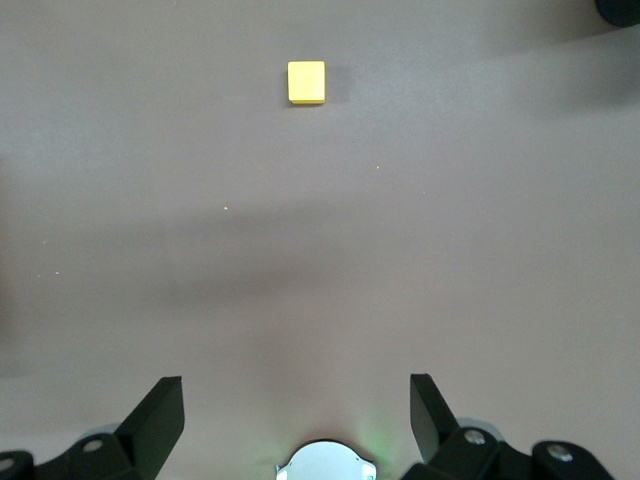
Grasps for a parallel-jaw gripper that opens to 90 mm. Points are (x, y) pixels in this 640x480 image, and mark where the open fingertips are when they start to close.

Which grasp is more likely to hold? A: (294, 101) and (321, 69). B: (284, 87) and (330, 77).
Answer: B

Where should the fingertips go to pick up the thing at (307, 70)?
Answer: [[284, 85], [331, 84]]

